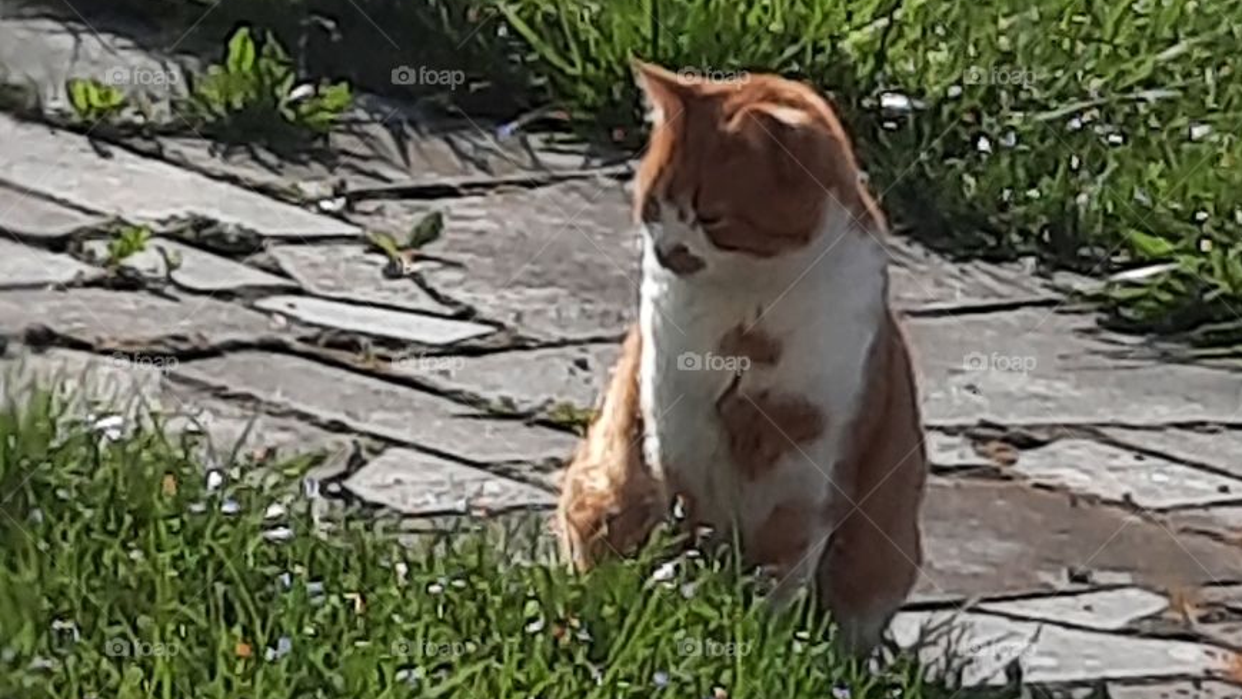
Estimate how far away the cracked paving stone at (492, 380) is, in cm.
509.8
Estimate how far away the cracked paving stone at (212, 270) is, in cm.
530.5
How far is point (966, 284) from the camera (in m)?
5.61
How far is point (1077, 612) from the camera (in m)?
4.57
